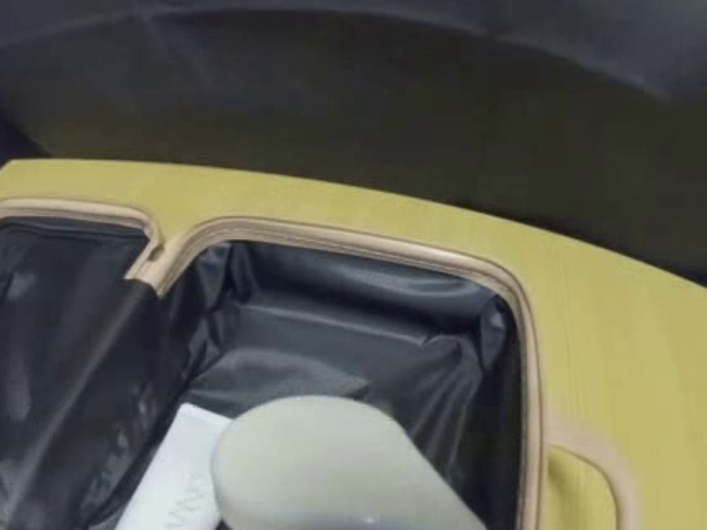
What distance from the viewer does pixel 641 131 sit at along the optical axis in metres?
0.52

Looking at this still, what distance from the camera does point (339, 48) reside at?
49.0cm

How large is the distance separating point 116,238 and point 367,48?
1.010ft

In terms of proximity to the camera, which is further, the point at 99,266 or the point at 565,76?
the point at 565,76

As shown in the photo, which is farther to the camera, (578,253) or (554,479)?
(578,253)

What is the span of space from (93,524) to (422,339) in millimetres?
265

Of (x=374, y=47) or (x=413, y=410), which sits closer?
(x=413, y=410)

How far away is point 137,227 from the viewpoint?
1.289 feet

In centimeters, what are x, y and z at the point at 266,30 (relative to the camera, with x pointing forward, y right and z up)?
(46.1, -7.0, 25.3)

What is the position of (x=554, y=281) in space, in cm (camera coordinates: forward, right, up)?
(46.5, 17.9, -0.9)

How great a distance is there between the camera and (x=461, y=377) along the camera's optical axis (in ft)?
1.18

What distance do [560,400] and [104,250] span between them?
36.3cm

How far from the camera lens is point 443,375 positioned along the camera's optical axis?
1.186 ft

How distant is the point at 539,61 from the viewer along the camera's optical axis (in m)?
0.50

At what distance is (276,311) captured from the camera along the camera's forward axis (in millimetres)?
405

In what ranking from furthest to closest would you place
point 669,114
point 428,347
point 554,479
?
point 669,114, point 428,347, point 554,479

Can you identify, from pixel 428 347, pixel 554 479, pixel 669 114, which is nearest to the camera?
pixel 554 479

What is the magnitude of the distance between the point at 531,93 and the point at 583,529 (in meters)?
0.46

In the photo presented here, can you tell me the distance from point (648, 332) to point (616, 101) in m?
0.27

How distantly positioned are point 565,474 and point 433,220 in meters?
0.29

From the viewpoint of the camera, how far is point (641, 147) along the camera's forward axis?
1.733ft

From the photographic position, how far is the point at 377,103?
54.0 cm

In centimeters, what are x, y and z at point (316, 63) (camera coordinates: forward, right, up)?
(49.7, -2.9, 22.5)
